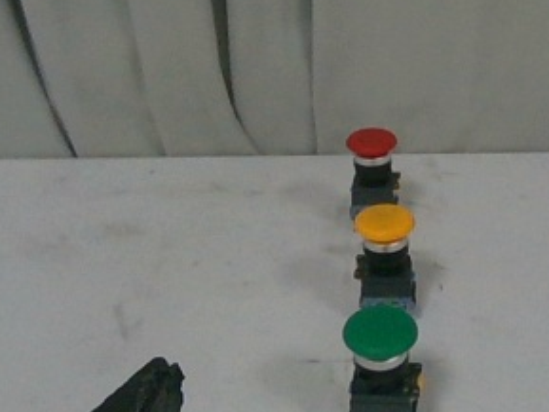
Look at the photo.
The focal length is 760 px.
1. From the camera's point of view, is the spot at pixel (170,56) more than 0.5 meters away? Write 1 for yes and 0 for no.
1
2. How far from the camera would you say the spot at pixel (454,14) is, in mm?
Roughly 599 millimeters.
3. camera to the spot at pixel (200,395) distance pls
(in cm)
Roughly 47.0 centimeters.
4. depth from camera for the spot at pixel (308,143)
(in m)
Roughly 0.708 meters.
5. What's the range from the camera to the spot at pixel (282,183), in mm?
Roughly 678 millimeters.
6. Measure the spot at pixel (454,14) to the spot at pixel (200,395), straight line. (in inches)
Roughly 14.0 inches.
